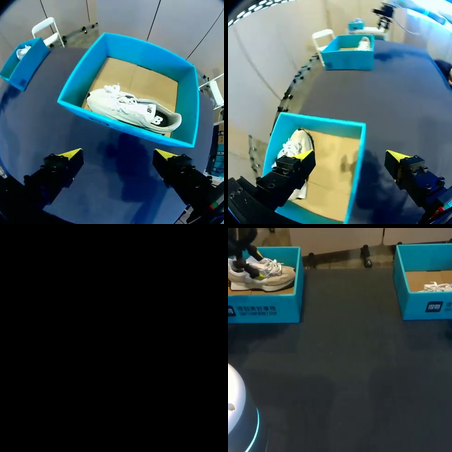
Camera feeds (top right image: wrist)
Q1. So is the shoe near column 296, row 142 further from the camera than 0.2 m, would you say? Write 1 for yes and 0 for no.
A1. 1

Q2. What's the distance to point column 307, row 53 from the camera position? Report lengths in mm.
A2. 2165 mm

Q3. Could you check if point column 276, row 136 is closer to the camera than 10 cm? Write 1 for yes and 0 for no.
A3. 0

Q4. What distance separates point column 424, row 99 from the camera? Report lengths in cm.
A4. 37.0 cm

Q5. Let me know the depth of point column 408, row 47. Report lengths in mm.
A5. 687 mm

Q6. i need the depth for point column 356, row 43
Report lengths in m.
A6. 0.706 m

